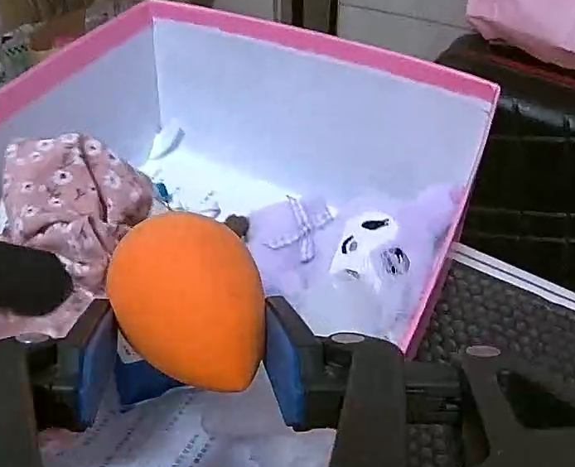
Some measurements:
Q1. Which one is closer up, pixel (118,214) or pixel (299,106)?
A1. Pixel (118,214) is closer.

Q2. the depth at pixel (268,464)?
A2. About 24.4 cm.

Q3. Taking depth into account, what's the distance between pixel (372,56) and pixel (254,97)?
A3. My estimate is 7.9 cm.

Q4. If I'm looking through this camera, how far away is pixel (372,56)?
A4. Its depth is about 29.8 cm.

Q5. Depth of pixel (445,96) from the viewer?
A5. Maybe 29.2 cm.

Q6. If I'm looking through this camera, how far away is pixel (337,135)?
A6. I'd estimate 33.5 cm.

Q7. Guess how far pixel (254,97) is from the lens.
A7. It's 34.6 cm away.

